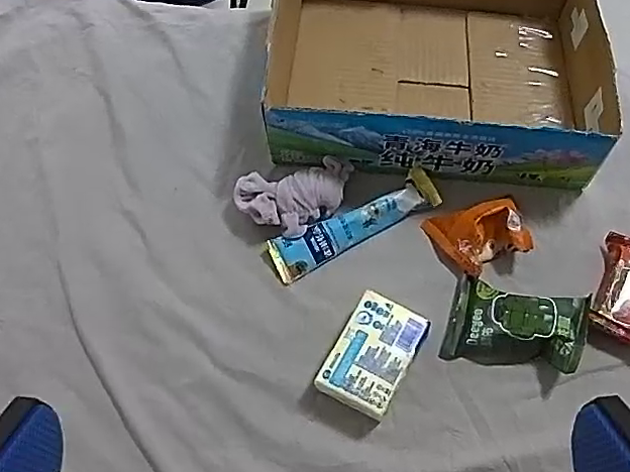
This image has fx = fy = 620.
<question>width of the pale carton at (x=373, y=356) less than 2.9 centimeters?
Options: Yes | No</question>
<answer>No</answer>
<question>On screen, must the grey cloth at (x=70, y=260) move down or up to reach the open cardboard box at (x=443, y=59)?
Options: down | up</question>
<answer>up</answer>
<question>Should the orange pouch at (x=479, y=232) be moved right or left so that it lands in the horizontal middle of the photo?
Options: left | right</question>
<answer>left</answer>
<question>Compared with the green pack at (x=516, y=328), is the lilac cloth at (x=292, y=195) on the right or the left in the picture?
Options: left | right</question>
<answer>left</answer>
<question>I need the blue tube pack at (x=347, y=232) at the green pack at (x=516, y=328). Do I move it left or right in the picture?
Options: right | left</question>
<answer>right</answer>
